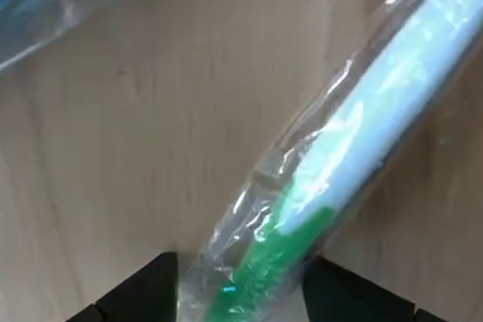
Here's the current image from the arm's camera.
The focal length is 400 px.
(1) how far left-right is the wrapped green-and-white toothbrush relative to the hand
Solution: Right by 0.6 inches
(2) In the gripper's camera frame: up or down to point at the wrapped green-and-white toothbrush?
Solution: Up
